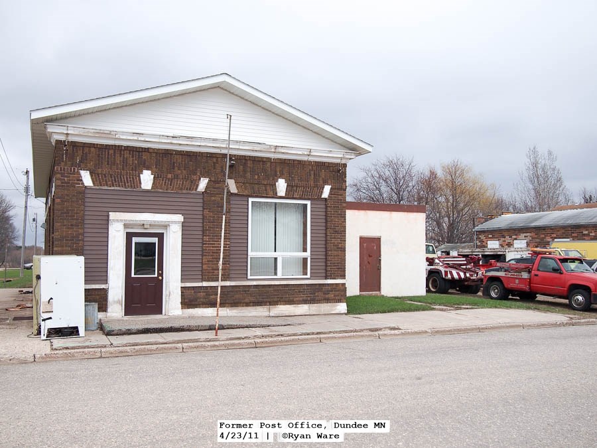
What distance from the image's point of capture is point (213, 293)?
44.7 ft

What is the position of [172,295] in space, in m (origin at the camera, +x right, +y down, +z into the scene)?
(-3.11, 1.76, 13.25)

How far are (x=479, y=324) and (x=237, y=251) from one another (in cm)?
653

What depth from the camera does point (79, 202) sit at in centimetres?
1237

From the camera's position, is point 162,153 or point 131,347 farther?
point 162,153

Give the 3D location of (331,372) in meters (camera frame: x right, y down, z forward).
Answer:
(0.51, 2.27, 8.19)

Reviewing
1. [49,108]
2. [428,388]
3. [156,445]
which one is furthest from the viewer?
[49,108]

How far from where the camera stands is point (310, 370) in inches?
331

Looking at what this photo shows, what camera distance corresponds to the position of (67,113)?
12336 mm

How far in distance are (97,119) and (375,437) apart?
10.5 metres

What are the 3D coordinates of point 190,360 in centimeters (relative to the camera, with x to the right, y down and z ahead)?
(-189, 237, 933)

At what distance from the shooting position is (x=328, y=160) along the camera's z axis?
1505cm

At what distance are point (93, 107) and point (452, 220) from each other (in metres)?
42.1

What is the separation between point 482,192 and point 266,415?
48.7m

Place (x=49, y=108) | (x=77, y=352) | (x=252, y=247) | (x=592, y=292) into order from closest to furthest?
(x=77, y=352) → (x=49, y=108) → (x=252, y=247) → (x=592, y=292)

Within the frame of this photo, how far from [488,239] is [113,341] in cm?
3047

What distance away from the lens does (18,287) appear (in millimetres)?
28562

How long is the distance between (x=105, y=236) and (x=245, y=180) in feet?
12.2

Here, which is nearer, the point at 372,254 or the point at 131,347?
the point at 131,347

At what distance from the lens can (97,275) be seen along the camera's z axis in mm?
12547

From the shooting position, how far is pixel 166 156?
13.3 metres

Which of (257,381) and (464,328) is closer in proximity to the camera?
(257,381)

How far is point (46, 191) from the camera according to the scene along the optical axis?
2253cm
